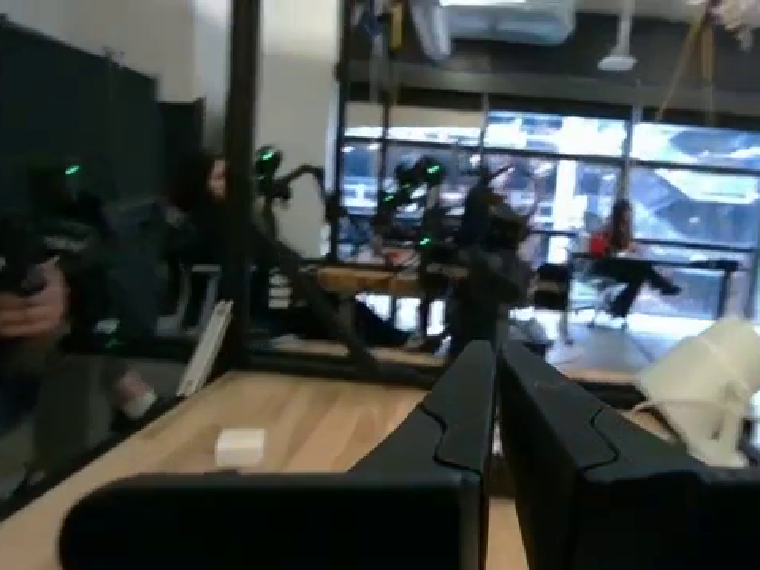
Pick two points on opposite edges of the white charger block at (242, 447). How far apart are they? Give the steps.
Real span ≈ 4.7 cm
Edges: (216, 447), (263, 447)
Span in the image = 263 - 216 = 47 px
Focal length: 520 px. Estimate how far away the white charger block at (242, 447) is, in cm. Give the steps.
Distance = focal length × real span / span in the image = 520 × 4.7 / 47 = 52.0 cm
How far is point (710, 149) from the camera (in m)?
3.896
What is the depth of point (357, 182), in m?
3.670
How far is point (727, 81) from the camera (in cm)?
383.5
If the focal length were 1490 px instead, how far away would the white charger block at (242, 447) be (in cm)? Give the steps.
Distance = focal length × real span / span in the image = 1490 × 4.7 / 47 = 149.0 cm
